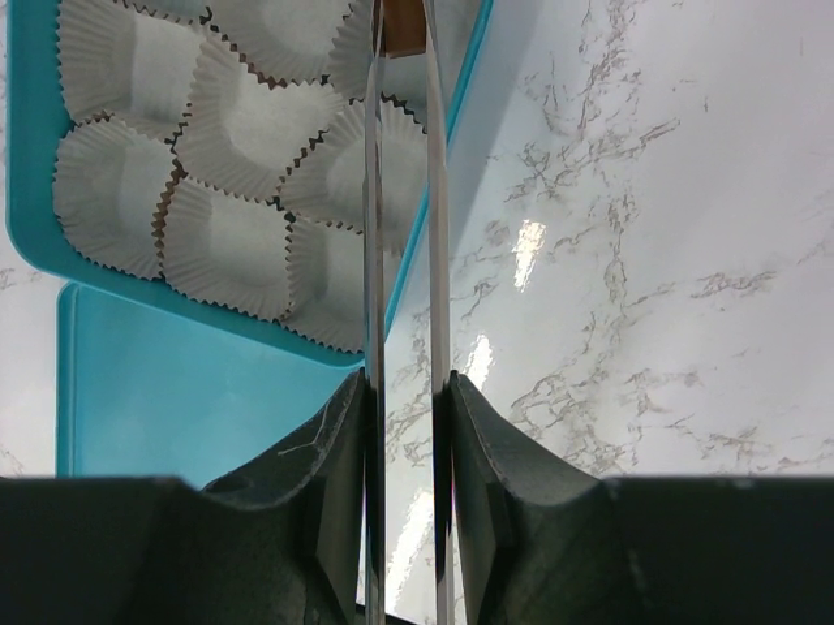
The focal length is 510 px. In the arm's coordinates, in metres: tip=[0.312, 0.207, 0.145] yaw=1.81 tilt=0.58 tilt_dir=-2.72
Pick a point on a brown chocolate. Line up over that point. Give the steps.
Brown chocolate: at (405, 30)
Going straight down, the gripper lands at: (439, 279)
Gap right in the image: about -0.007 m
Gap up in the image: about 0.106 m
Image right, in the arm's axes = (cos(yaw), sin(yaw)) = (cos(1.81), sin(1.81)) = (-0.237, 0.972)
Image up, in the arm's axes = (-sin(yaw), cos(yaw)) = (-0.972, -0.237)
Move = gap right * image right + gap up * image up = -0.007 * (-0.237, 0.972) + 0.106 * (-0.972, -0.237) = (-0.101, -0.032) m
Target = tip + move = (0.312, 0.207) + (-0.101, -0.032) = (0.211, 0.175) m
Distance to move = sqrt((-0.101)^2 + (-0.032)^2) = 0.106 m
Already lined up (within 0.02 m)? 0.106 >= 0.02, so no
